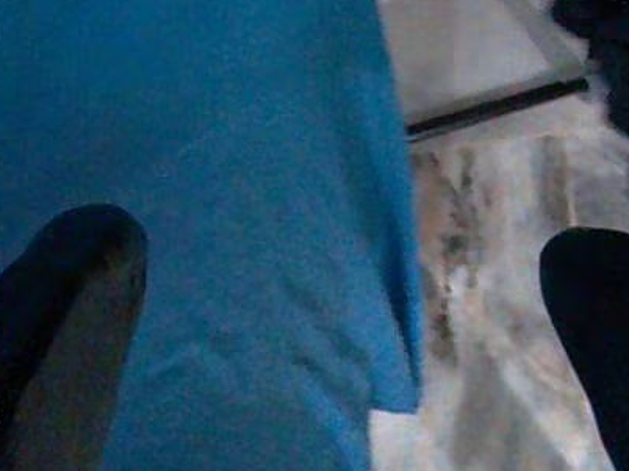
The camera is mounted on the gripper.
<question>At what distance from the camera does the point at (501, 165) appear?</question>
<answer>34.3 in</answer>
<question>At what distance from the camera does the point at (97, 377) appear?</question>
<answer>3.3 in</answer>
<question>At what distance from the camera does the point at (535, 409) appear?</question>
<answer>28.7 in</answer>
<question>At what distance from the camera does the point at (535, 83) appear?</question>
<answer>36.2 in</answer>
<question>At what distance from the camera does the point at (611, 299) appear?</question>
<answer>3.3 in</answer>
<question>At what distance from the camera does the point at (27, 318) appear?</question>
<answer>2.6 in</answer>
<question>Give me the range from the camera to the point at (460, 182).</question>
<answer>34.1 in</answer>
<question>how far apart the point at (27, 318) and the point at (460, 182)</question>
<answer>32.8 in</answer>
